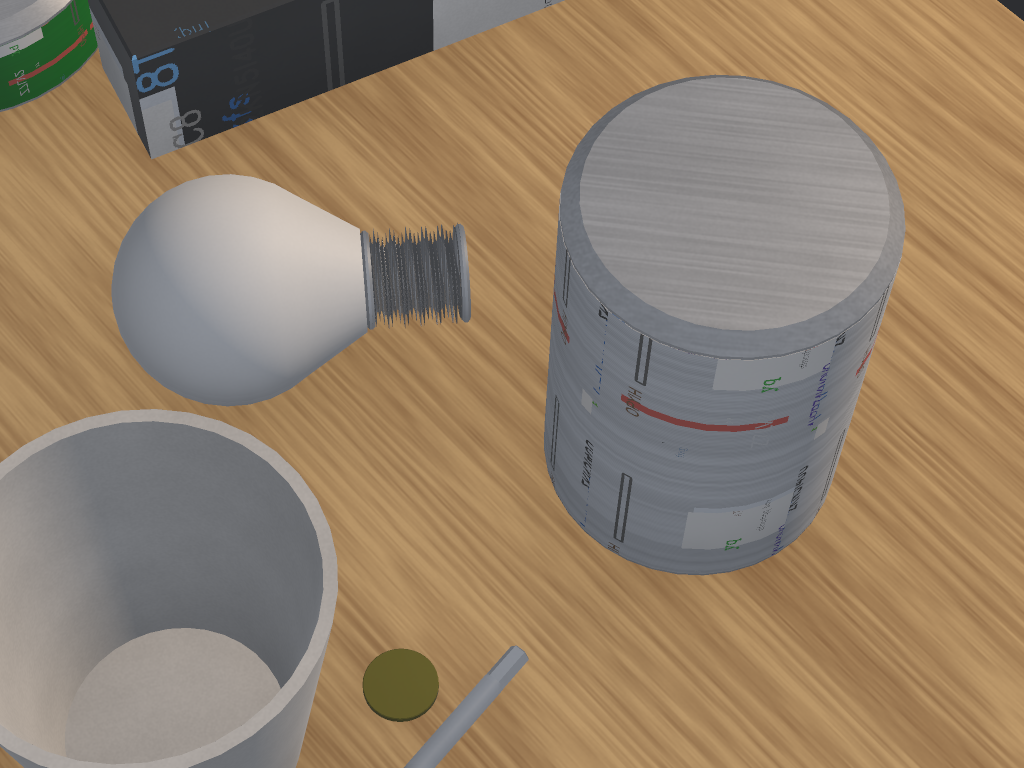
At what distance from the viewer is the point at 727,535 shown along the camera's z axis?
20.30 inches

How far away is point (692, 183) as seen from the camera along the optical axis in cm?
46.3

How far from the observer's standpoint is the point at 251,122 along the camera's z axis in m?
0.607

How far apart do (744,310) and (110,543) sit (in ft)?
0.507

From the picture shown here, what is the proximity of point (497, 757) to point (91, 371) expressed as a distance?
0.489 ft

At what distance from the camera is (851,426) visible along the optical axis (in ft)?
1.839

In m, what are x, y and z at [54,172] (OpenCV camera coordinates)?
(-0.126, -0.058, 0.597)

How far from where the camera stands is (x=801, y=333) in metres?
0.446

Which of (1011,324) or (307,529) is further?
(1011,324)

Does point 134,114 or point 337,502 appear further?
point 134,114

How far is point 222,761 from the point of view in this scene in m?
0.430

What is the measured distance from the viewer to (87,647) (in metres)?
0.511

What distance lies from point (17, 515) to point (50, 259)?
0.437ft

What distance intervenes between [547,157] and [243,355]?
0.124 m

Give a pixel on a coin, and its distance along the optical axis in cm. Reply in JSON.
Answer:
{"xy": [400, 685], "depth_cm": 51.9}

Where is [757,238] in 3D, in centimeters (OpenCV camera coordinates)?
(5.2, -3.1, 45.6)

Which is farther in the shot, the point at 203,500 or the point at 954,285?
the point at 954,285

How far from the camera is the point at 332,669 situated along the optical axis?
1.715 ft

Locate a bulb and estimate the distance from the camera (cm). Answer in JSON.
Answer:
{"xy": [265, 287], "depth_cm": 51.7}
